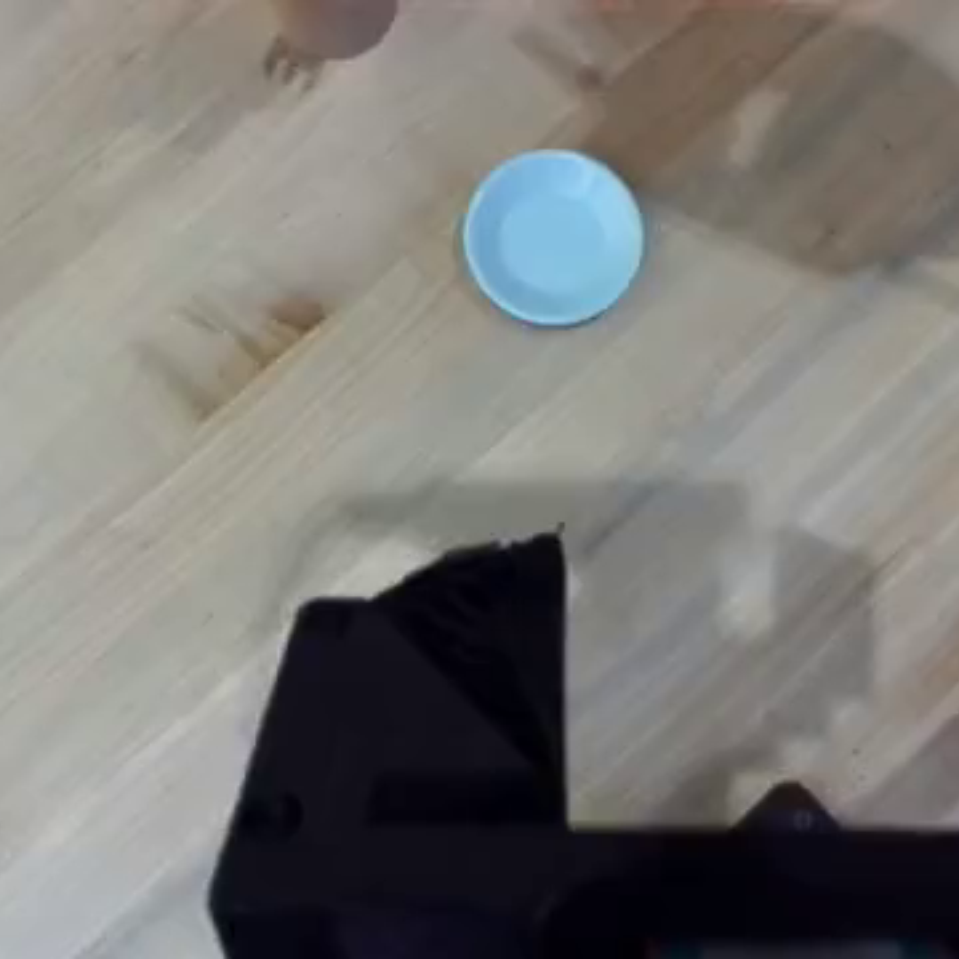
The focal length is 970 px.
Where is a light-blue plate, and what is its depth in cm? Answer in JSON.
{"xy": [555, 235], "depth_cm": 43.5}
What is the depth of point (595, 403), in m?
0.436
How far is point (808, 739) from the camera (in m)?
0.434
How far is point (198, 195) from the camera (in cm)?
43.0
